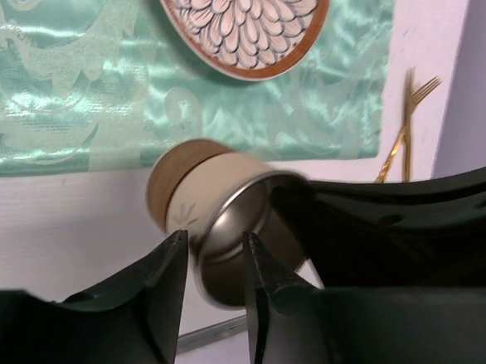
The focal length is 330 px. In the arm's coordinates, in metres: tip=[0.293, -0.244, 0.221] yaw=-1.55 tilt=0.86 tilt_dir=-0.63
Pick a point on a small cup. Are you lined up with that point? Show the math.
Small cup: at (209, 190)
Spot straight below the gripper: (103, 179)
Offset right in the image ≈ 0.002 m
Offset up in the image ≈ 0.021 m (measured in the arm's xy plane; from this camera angle, the point appears below the landing spot)
Image right, in the arm's axes = (cos(yaw), sin(yaw)) = (cos(-1.55), sin(-1.55)) = (0.021, -1.000)
Image up, in the arm's axes = (-sin(yaw), cos(yaw)) = (1.000, 0.021)
Move = offset right * image right + offset up * image up = 0.002 * (0.021, -1.000) + 0.021 * (1.000, 0.021) = (0.021, -0.002) m
New position = tip + move = (0.293, -0.244) + (0.021, -0.002) = (0.314, -0.246) m
Length of the move = sqrt(0.021^2 + (-0.002)^2) = 0.021 m
Lined up (within 0.02 m)? 0.021 >= 0.02, so no
